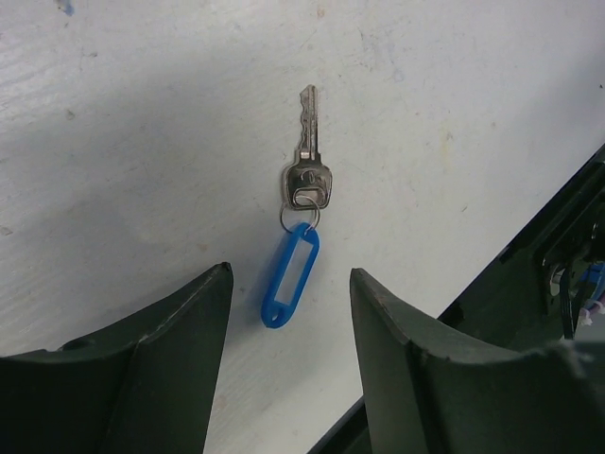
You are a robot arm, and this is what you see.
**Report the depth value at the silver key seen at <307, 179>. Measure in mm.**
about 161 millimetres

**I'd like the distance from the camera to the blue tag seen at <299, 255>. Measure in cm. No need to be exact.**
about 17 centimetres

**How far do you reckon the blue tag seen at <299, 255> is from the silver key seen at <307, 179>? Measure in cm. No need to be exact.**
about 3 centimetres

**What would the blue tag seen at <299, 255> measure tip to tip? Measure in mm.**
about 48 millimetres

